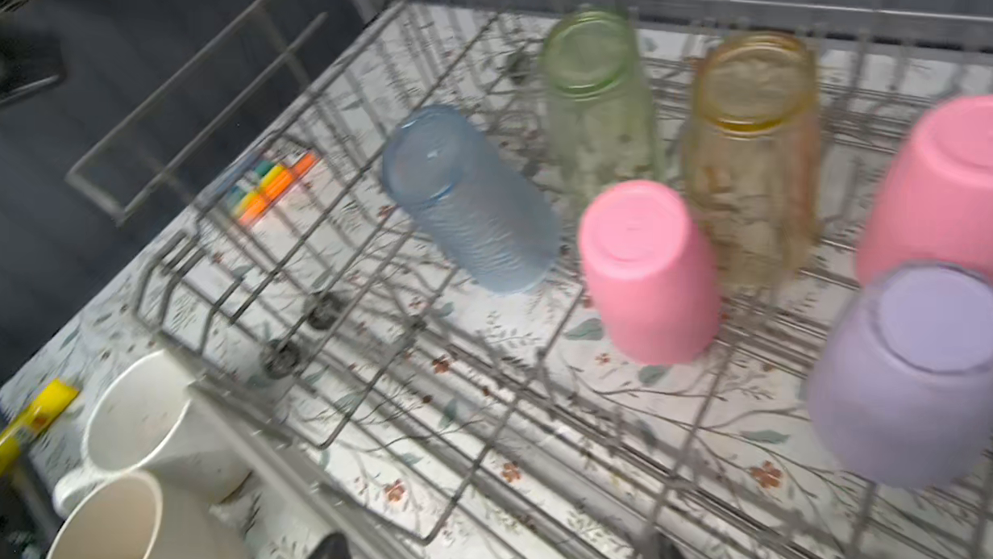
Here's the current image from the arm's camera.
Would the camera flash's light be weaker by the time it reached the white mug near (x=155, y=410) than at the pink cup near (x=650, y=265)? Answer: Yes.
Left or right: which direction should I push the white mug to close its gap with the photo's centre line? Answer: Right.
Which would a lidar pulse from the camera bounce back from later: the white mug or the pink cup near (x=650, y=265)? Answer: The white mug.
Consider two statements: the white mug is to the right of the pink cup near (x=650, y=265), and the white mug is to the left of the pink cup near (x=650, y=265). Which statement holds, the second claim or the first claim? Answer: The second claim.
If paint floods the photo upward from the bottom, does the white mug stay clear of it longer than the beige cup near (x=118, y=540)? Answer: Yes.
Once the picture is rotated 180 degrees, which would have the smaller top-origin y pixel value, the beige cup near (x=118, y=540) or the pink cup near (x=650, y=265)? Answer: The beige cup.
